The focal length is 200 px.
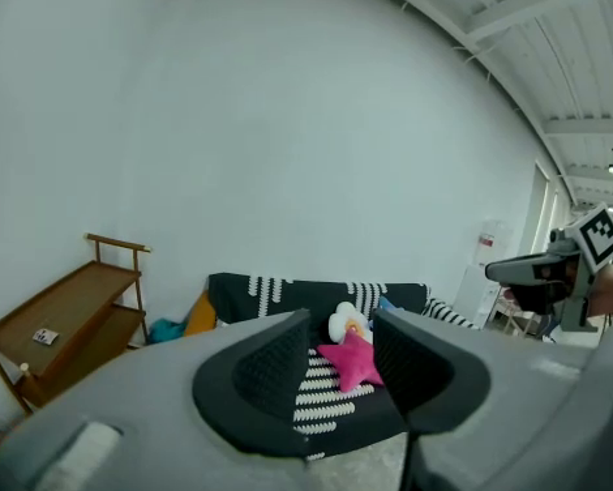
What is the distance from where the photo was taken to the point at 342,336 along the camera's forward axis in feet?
3.597

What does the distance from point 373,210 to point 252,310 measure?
939 mm

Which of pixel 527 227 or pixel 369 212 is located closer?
pixel 369 212

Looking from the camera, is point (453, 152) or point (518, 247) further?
point (518, 247)

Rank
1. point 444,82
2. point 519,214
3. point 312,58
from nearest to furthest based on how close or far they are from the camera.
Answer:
point 312,58, point 444,82, point 519,214

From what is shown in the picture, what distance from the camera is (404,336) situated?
0.080 meters

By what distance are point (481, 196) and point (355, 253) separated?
4.959 ft

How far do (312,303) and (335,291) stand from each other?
0.550 feet

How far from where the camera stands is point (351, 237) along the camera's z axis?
122.2cm

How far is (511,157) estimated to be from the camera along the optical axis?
1433 millimetres

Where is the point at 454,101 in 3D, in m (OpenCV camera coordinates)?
(1.222, -1.217, 1.088)

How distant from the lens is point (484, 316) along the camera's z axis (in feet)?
5.055

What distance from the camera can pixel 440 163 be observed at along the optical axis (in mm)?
1222

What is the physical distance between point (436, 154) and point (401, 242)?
2.472 feet

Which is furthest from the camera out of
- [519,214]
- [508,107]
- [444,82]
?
[519,214]

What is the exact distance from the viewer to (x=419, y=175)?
1211mm

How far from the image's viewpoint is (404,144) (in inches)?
44.10

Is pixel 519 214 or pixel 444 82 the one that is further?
pixel 519 214

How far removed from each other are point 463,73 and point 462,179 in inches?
41.84

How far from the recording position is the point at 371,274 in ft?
4.375

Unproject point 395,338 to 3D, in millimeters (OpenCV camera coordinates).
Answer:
(42, 47, 87)

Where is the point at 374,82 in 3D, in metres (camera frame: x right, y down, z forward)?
(0.402, -1.045, 0.953)

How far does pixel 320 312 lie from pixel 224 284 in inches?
22.32
